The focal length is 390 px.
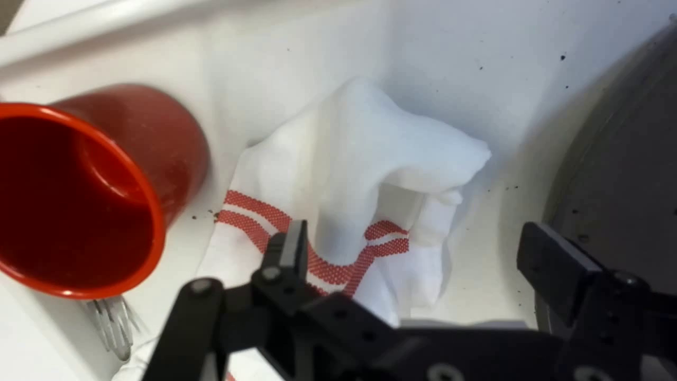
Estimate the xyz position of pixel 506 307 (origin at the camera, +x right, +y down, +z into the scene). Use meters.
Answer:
(0.121, 0.083, 0.278)

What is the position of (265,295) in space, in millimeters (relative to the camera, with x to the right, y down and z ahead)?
(-20, 28, 107)

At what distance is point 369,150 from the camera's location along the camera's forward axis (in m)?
0.172

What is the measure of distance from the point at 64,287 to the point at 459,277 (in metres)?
0.228

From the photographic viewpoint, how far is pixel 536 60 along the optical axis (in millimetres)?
203

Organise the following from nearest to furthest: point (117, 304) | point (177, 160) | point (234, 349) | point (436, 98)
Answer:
point (234, 349), point (177, 160), point (436, 98), point (117, 304)

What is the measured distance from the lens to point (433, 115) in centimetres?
21.9

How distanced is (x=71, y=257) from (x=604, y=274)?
23.0 cm

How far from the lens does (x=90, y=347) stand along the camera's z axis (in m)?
0.302

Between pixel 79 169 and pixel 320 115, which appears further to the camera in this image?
pixel 79 169

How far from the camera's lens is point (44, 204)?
0.208 meters

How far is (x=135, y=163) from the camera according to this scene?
0.520 ft

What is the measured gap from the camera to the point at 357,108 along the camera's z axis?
177 mm

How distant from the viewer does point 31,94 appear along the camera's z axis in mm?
222

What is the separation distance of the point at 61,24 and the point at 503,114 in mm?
234

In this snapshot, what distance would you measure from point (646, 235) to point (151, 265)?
286mm

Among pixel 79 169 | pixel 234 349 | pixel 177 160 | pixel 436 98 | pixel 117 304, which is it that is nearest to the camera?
pixel 234 349

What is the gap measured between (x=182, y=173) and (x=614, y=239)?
0.261 metres

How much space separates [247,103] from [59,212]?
0.387 feet

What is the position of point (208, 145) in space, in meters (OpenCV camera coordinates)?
(-0.078, -0.027, 0.231)

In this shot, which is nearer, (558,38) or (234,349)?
(234,349)

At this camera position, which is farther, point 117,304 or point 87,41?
point 117,304

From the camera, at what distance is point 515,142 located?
0.223m
